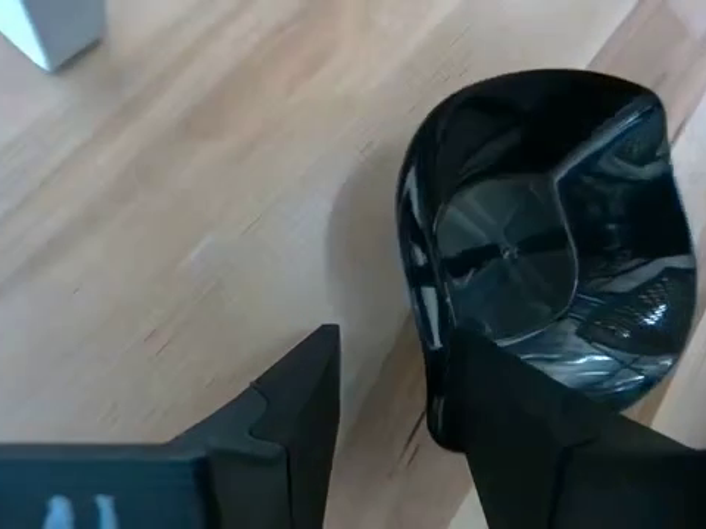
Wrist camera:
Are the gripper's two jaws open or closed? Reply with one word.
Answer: Open
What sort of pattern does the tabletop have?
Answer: It has a natural wood grain with small darker streaks and flecks.
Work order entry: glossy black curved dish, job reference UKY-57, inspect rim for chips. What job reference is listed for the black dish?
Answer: UKY-57
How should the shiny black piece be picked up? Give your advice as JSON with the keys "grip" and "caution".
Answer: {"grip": "pinch it gently by the rim", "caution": "the glossy surface may be slippery, so avoid squeezing hard or scratching it"}
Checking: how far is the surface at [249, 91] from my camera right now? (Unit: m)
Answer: 0.113
